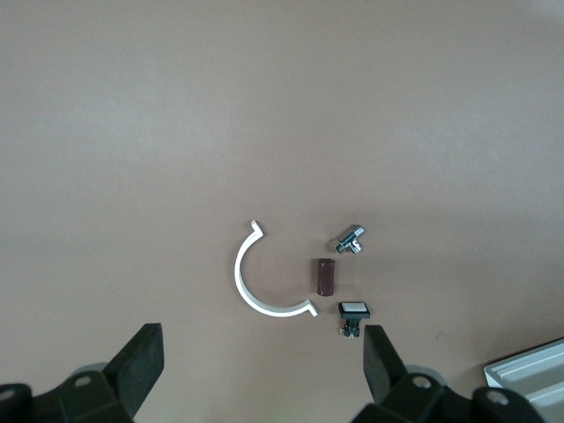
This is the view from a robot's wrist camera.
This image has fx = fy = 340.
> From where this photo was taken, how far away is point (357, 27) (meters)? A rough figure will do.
About 0.55 m
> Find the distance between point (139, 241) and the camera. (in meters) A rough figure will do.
About 0.59 m
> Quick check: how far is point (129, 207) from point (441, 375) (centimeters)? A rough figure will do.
About 66 cm
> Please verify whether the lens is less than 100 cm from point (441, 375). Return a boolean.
True
